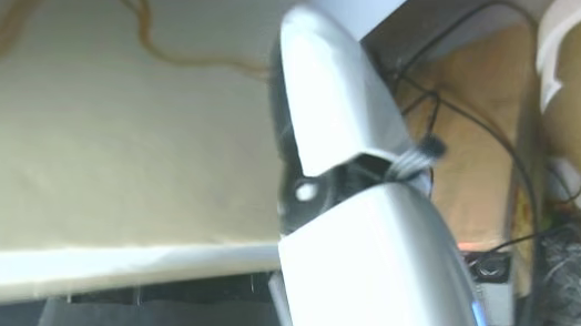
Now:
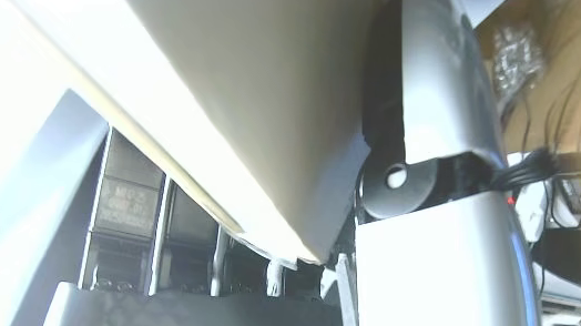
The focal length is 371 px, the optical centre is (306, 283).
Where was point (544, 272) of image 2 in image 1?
out of view
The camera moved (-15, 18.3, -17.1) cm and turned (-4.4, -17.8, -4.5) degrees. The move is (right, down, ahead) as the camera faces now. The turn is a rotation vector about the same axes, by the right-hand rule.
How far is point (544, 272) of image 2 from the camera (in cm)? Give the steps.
In image 1: out of view, so can't triangulate
Depth by eye ≈ 100.2 cm
